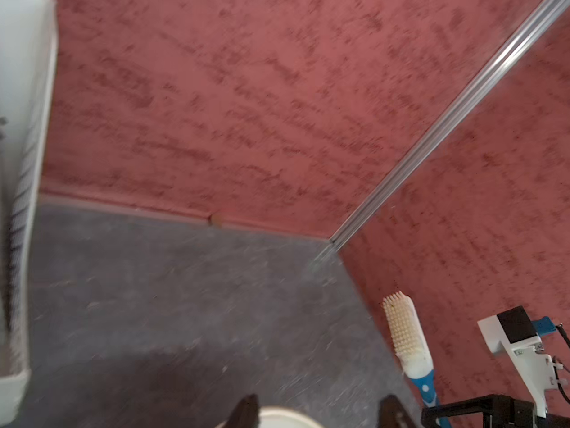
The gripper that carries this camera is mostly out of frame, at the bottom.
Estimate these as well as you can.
How far should the hand move laterally to line up with the brush seen at x=408, y=337, in m? Round it. Return JSON. Use signs: + is right.
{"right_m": 0.10}
What is the depth gap between the gripper fingertips and the brush seen at x=408, y=337, along the approach direction only, in m? Round it. Return JSON.
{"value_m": 0.20}
